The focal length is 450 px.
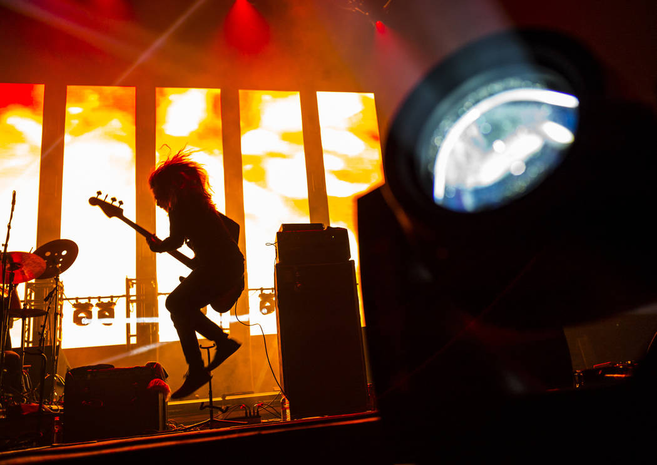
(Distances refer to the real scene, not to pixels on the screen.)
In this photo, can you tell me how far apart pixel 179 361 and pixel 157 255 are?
54.4 inches

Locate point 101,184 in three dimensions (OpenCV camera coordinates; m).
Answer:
(-2.96, -0.62, 5.93)

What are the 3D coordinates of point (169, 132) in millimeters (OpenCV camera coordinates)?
(-2188, -1367, 6238)

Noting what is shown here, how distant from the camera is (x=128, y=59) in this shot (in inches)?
253

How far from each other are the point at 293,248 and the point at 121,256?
406 centimetres

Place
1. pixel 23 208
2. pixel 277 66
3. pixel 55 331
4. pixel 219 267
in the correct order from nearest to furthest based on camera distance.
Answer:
pixel 219 267
pixel 55 331
pixel 23 208
pixel 277 66

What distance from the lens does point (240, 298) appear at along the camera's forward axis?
5.77 meters

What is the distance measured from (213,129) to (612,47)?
18.6ft

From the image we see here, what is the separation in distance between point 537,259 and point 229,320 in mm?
5848

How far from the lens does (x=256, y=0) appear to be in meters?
6.36

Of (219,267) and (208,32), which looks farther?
(208,32)

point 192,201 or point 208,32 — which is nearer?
point 192,201

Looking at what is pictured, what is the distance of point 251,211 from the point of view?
19.9 feet

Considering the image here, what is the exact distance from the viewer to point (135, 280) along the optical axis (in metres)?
5.58

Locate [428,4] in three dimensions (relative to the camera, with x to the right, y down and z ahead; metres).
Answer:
(1.19, -2.69, 5.36)

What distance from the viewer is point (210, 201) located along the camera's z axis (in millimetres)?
2480

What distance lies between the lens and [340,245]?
99.7 inches

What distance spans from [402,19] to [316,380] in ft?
17.7

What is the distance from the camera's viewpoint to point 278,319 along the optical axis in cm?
237

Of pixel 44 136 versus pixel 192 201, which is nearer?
pixel 192 201

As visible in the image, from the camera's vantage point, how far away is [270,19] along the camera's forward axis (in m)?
6.53

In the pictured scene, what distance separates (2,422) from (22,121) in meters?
4.64

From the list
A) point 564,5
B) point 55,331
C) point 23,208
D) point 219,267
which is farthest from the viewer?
point 23,208
